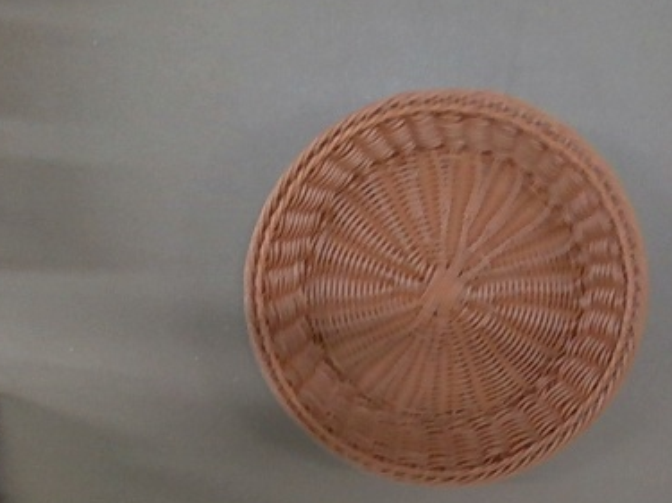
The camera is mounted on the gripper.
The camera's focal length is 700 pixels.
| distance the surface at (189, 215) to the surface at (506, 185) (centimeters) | 25.1 |
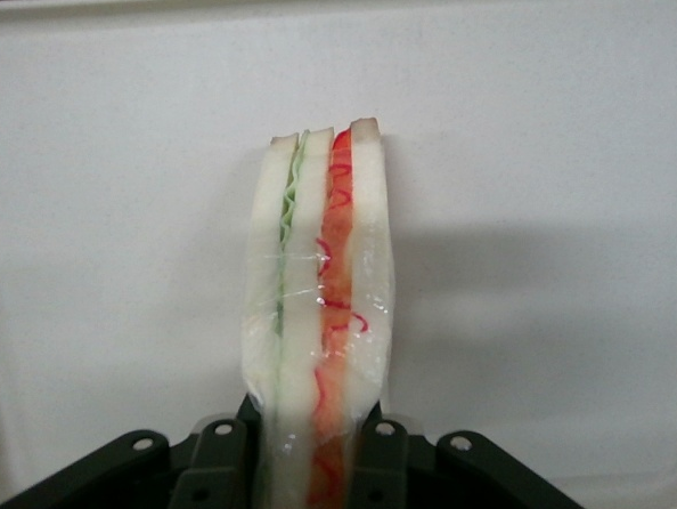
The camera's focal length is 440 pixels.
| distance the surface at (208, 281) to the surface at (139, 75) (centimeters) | 9.9 |
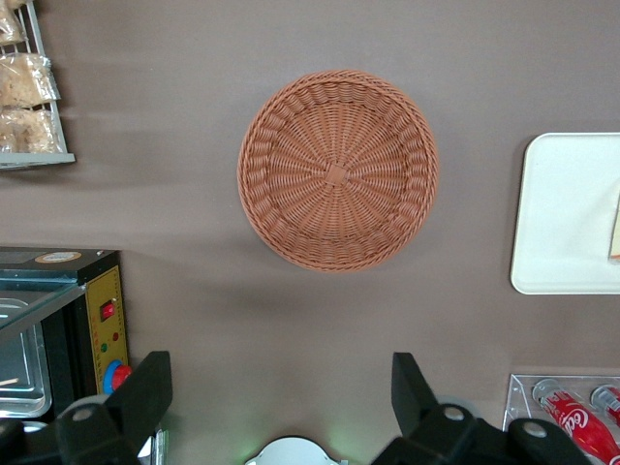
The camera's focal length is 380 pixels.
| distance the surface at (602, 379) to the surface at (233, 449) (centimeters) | 69.7 |
